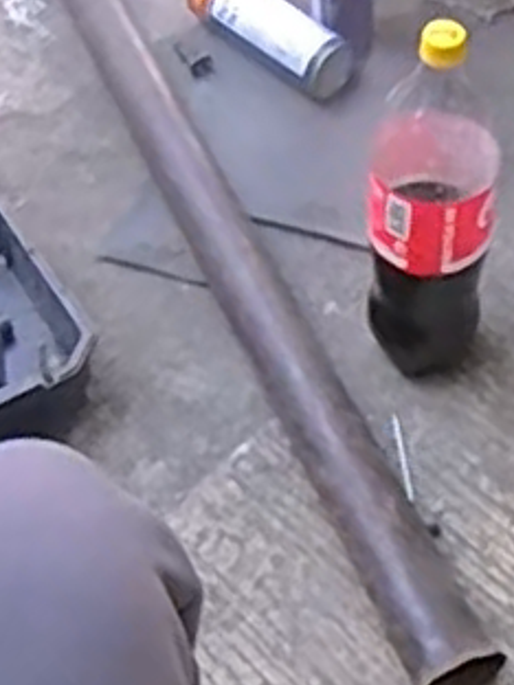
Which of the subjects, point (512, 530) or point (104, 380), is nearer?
point (512, 530)

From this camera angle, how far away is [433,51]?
0.807 m

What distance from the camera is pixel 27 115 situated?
127.0 cm

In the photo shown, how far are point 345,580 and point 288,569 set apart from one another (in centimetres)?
4.4

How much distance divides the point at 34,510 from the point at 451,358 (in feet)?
2.114

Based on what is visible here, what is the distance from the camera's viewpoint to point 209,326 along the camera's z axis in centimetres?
108.7

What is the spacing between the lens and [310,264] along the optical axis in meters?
1.126

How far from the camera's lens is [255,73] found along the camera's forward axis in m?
1.289

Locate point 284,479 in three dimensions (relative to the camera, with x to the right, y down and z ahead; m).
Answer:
(0.022, 0.103, 0.993)

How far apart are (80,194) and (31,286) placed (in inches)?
5.09

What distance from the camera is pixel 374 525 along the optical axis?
0.958 meters

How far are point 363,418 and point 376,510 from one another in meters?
0.087

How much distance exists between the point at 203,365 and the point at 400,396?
167 millimetres

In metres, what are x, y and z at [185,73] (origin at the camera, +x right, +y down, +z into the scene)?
(-0.076, -0.281, 1.296)

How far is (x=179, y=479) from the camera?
1019mm

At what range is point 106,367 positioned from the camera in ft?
3.557

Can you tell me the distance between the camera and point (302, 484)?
3.246 ft

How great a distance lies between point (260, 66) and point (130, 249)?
27.2cm

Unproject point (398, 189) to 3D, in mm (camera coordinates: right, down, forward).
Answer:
(103, -110, 904)
